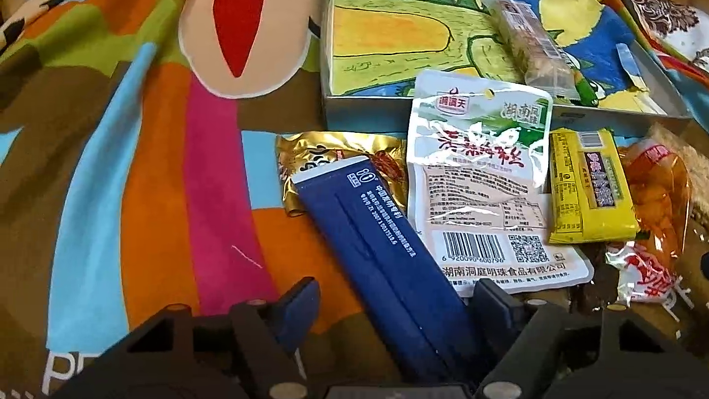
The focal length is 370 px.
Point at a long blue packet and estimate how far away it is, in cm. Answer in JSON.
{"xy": [416, 312], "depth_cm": 14.6}
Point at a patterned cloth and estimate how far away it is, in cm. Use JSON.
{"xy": [148, 83], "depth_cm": 20.4}
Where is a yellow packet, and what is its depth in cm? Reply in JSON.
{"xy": [591, 196], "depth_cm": 19.8}
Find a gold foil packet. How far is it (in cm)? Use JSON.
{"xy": [307, 150], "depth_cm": 21.7}
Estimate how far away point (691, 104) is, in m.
0.321
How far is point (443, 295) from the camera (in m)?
0.153
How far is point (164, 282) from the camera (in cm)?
13.2
